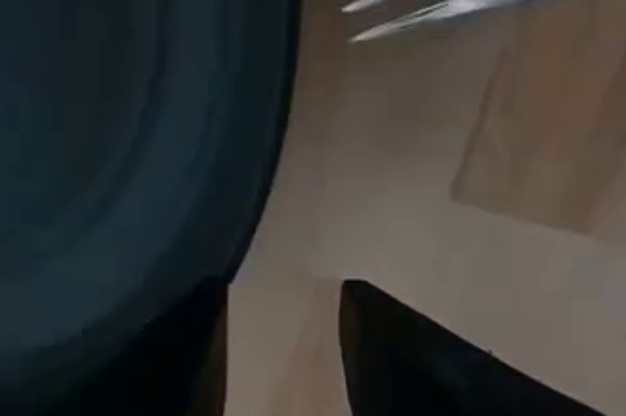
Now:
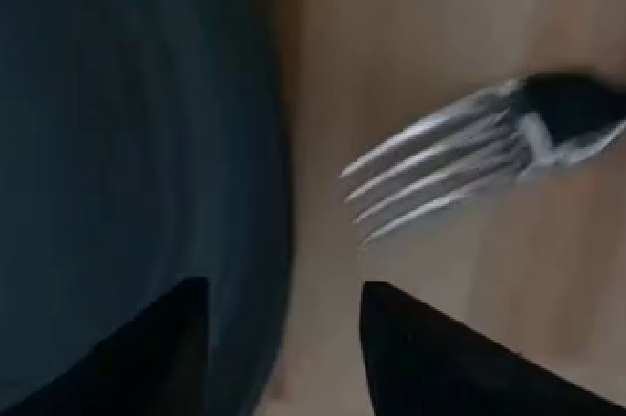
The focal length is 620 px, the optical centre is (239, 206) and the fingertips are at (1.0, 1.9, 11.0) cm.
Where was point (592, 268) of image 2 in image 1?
[622, 113]
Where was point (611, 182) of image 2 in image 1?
out of view
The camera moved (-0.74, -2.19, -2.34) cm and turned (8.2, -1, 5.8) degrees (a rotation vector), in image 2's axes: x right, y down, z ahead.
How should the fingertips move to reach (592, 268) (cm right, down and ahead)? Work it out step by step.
In image 1: (622, 113)
Lens distortion: small
Corrected for the turn = (622, 113) rotated by (-8.2, 1, -5.8) degrees = (624, 163)
Parallax in y = 163 - 268 = -105 px
Pixels from centre = 163 - 206 = -43 px
Depth = (focal length × move down - pixels from centre × move ahead) / parallax = (620 × (-2.19) - (-43) × (-2.34)) / (-105) = (-1357.8 - 100.62) / (-105) = -1458.42 / (-105) = 13.9 cm
Right of the camera = (x - centre x) × depth / focal length = (592 - 239) × 13.9 / 620 = 7.9 cm
Down from the camera = (y - centre y) × depth / focal length = (268 - 206) × 13.9 / 620 = 1.4 cm
From the fingertips = (right, down, depth) - fingertips = (7.9, 1.4, 13.9) - (1.0, 1.9, 11.0) = (6.9, -0.5, 2.9) cm
Between the fingers? no
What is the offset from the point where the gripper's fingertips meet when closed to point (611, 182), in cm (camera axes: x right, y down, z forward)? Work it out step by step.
In image 1: out of view, so can't triangulate
Depth ≈ 12.9 cm
Right of the camera = (x - centre x) × depth / focal length = (611 - 239) × 12.9 / 620 = 7.7 cm
Down from the camera = (y - centre y) × depth / focal length = (182 - 206) × 12.9 / 620 = -0.5 cm
From the fingertips = (right, down, depth) - fingertips = (7.7, -0.5, 12.9) - (1.0, 1.9, 11.0) = (6.7, -2.4, 1.9) cm
Between the fingers? no
